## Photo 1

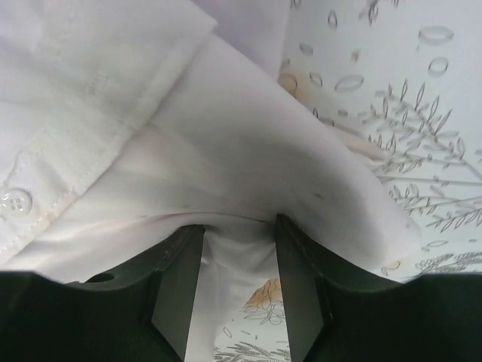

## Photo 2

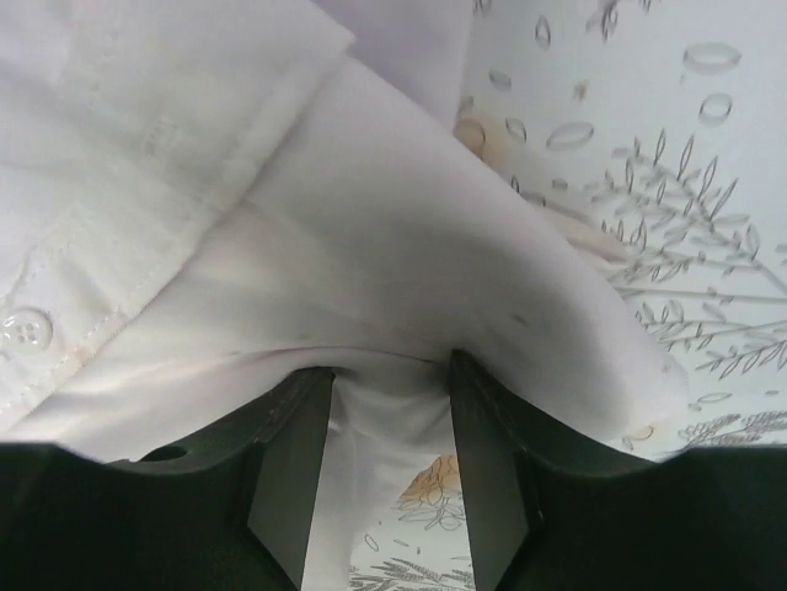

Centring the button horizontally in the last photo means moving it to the right.
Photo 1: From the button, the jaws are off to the right as seen in the photo.
